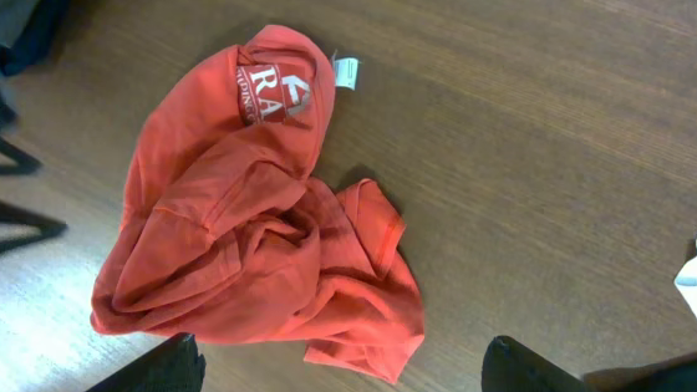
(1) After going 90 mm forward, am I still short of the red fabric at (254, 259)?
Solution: yes
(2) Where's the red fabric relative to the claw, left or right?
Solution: left
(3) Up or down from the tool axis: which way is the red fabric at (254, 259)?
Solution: down
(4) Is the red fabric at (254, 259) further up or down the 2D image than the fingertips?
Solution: up
